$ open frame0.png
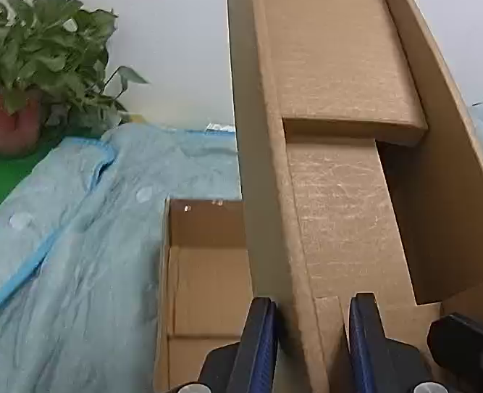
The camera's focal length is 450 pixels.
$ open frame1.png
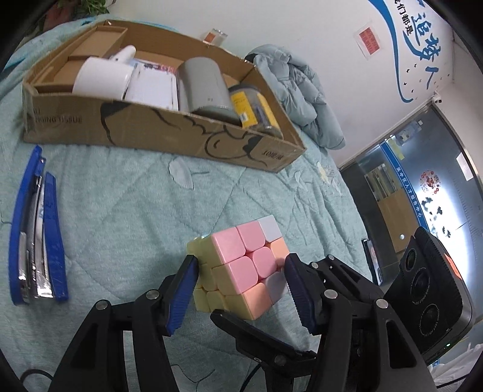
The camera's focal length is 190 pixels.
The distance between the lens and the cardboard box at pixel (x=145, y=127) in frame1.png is 17.1 centimetres.
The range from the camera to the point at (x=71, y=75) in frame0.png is 80.2 centimetres.
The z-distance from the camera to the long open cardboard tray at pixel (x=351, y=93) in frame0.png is 18.8 centimetres.
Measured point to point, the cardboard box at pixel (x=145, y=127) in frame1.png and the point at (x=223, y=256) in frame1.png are 16.6 centimetres apart.
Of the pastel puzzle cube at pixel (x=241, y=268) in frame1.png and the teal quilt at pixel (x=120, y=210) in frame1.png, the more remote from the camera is the teal quilt.
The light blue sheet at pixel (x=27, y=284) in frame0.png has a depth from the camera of 55.8 centimetres.
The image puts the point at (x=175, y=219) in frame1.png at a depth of 19.3 centimetres.
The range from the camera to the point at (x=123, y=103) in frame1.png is 13.2 centimetres.
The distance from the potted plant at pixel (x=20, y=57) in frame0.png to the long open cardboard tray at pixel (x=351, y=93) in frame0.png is 78.5 centimetres.
